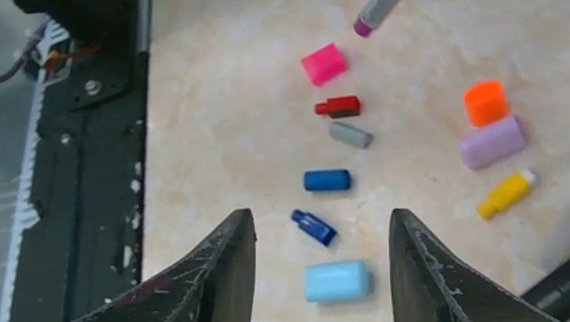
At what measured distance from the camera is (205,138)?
0.501 m

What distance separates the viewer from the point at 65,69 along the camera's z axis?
609 millimetres

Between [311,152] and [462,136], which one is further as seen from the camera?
[311,152]

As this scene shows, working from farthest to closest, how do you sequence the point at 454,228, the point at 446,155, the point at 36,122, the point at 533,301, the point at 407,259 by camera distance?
the point at 36,122 → the point at 446,155 → the point at 454,228 → the point at 533,301 → the point at 407,259

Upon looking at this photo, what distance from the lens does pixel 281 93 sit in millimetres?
487

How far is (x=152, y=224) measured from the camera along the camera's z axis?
48.5 cm

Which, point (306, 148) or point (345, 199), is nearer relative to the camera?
point (345, 199)

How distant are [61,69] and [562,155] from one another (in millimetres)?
476

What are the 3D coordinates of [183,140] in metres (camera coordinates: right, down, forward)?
(-0.084, -0.018, 0.511)

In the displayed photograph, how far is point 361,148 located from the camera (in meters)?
0.431

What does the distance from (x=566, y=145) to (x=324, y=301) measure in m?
0.183

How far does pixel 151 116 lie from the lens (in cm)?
54.0

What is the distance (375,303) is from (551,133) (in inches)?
6.21

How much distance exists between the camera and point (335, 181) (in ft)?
1.359

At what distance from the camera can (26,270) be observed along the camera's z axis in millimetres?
512

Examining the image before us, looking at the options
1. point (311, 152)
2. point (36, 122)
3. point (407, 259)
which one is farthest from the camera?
point (36, 122)

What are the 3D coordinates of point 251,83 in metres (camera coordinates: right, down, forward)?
(-0.027, -0.065, 0.507)

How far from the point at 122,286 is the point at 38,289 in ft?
0.263

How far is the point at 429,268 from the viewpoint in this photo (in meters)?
0.102

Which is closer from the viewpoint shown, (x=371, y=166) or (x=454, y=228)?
(x=454, y=228)

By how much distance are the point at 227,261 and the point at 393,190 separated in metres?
0.309

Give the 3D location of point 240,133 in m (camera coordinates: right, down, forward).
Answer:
(-0.035, -0.022, 0.487)

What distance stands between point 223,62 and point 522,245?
0.299 m
